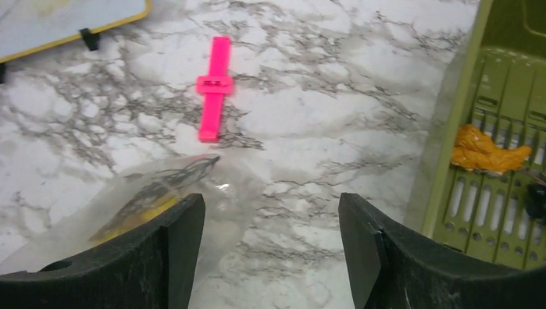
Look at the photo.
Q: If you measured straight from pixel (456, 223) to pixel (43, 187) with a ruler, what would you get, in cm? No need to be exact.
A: Approximately 53 cm
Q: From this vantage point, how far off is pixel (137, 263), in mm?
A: Approximately 82 mm
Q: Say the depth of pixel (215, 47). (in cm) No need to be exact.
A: Approximately 49 cm
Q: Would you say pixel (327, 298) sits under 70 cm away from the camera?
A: Yes
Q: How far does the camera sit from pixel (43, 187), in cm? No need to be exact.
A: Approximately 46 cm
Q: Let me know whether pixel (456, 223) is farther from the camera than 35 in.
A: No
